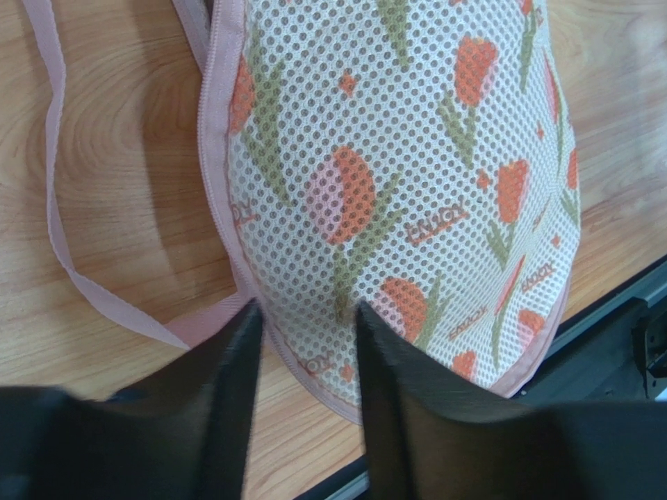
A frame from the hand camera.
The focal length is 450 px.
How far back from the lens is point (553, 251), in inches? 8.5
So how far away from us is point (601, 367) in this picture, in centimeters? 34.3
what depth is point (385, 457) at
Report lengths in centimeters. 8.7
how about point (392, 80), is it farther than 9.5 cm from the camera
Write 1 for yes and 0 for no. 1
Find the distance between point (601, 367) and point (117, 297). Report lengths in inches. 13.4
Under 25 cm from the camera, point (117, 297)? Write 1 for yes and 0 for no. 1
